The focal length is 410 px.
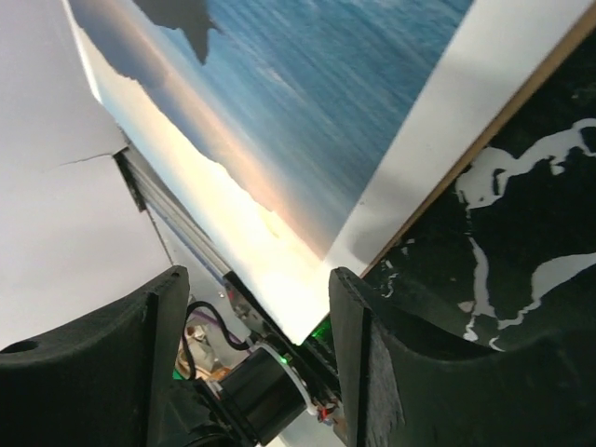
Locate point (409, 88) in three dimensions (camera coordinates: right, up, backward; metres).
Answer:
(0.028, 0.034, -0.102)

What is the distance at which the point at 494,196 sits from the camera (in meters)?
0.102

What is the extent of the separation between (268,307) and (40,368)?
0.270 metres

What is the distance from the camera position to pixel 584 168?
83mm

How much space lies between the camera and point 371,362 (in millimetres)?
86

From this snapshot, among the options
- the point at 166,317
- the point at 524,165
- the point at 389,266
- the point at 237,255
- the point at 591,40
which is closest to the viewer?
the point at 591,40

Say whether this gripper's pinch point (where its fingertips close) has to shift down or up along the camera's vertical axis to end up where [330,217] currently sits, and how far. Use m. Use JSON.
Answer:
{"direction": "up", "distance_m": 0.022}

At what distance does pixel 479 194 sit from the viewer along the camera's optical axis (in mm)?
105

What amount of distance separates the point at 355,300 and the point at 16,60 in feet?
1.310

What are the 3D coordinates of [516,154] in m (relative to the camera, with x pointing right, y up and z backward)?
(0.048, 0.015, -0.092)

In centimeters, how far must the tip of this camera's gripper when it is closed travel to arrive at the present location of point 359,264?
4.6

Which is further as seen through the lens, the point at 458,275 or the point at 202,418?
the point at 202,418

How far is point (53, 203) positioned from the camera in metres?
0.446

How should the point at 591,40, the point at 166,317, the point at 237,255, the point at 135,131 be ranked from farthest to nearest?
1. the point at 135,131
2. the point at 237,255
3. the point at 166,317
4. the point at 591,40

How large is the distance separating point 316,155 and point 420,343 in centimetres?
8.9

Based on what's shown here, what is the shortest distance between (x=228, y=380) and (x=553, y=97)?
0.955 ft

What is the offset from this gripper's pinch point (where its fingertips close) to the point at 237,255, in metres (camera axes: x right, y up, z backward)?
(-0.031, -0.005, -0.158)

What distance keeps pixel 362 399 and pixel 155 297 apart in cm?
5.8

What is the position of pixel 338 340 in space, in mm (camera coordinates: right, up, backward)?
(12, -36, -126)

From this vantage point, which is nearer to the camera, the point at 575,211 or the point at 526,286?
the point at 575,211

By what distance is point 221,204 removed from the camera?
0.883ft

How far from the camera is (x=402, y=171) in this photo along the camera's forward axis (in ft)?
0.394

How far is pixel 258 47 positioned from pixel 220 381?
0.843 ft

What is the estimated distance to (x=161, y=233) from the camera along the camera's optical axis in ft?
1.785

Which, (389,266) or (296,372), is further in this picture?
(296,372)

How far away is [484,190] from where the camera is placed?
103 millimetres

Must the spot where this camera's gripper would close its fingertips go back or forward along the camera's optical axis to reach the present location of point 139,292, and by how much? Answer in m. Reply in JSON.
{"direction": "back", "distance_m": 0.037}
